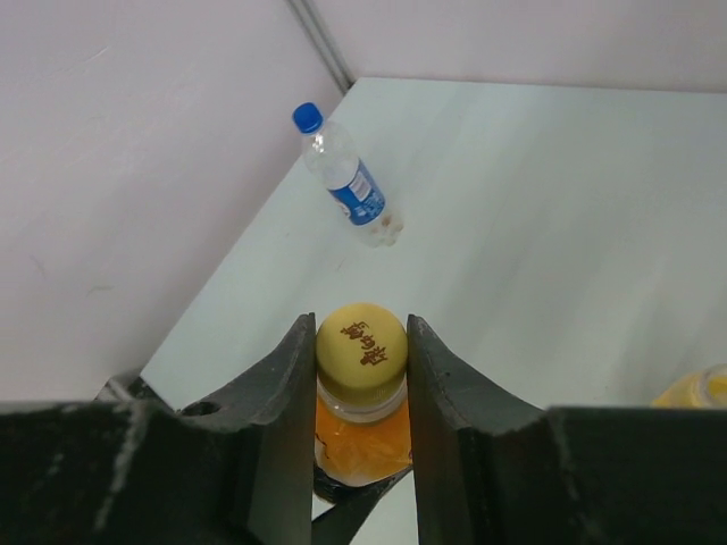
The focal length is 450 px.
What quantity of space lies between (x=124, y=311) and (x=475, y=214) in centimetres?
60.3

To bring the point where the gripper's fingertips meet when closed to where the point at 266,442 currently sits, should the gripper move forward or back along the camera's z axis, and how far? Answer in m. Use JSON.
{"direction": "back", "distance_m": 0.094}

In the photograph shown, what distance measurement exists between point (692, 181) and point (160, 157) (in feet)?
2.45

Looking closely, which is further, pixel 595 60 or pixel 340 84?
pixel 340 84

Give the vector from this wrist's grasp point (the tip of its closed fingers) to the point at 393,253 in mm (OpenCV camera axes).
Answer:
(37, -47, 489)

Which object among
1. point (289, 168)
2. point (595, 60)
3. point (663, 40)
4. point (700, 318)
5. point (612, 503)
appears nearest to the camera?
point (612, 503)

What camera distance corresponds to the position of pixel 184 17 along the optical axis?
682 mm

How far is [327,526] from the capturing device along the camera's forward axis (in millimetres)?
230

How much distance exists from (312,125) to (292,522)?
1.509ft

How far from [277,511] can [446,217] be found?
0.59 meters

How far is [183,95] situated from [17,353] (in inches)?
18.54

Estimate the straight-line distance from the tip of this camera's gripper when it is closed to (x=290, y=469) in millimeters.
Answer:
80

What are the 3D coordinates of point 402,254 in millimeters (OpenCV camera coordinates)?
(48, -29, 631)

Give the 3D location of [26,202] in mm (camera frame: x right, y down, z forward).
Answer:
(-472, -100, 606)

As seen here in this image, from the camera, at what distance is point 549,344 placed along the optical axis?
1.577ft

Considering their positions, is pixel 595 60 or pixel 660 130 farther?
pixel 595 60

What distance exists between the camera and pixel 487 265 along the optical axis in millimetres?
563

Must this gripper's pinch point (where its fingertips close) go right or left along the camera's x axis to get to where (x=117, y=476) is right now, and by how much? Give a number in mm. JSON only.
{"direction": "left", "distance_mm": 17}

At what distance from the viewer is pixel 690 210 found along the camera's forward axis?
487 mm

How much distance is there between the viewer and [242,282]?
74.8cm

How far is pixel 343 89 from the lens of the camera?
3.113ft

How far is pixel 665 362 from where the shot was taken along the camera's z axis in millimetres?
425

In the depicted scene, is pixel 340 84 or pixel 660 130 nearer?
pixel 660 130

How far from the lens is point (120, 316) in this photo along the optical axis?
756 mm

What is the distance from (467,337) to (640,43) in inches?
16.67

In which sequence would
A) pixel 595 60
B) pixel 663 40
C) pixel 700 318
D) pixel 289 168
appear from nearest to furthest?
pixel 700 318 < pixel 663 40 < pixel 595 60 < pixel 289 168

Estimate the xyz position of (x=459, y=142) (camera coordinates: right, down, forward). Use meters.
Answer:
(0.142, -0.207, 0.693)
